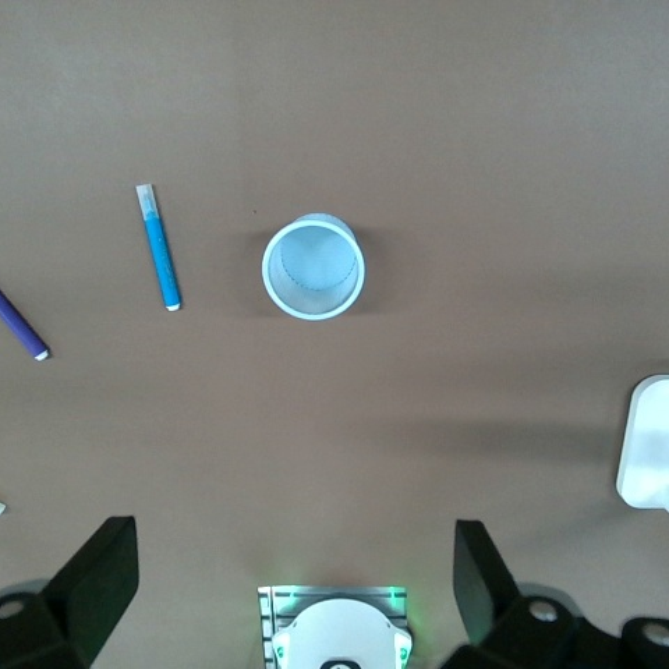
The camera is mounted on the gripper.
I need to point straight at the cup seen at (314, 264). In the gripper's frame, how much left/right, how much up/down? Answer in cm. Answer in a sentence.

To line the gripper up with the cup seen at (314, 264) in its own frame, it should move 1.0 centimetres left and 8.8 centimetres up.

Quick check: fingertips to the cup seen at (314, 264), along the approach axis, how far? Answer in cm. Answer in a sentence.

Ignoring sideways offset, the cup seen at (314, 264) is ahead of the fingertips along the approach axis by 41.4 centimetres.

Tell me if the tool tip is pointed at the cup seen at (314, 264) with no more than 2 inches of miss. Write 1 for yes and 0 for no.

0

